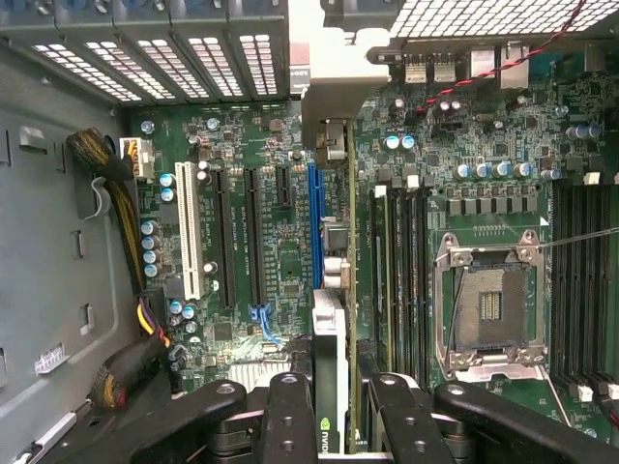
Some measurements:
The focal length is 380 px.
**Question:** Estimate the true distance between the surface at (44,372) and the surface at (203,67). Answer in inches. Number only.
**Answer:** 6.0

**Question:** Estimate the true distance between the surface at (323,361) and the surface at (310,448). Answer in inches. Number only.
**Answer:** 2.3

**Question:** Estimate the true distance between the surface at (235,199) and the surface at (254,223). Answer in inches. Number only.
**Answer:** 0.8

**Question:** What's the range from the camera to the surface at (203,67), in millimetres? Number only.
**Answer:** 180

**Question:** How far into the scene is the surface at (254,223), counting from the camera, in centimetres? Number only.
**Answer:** 24.8

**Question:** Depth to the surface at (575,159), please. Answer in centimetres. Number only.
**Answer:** 24.8

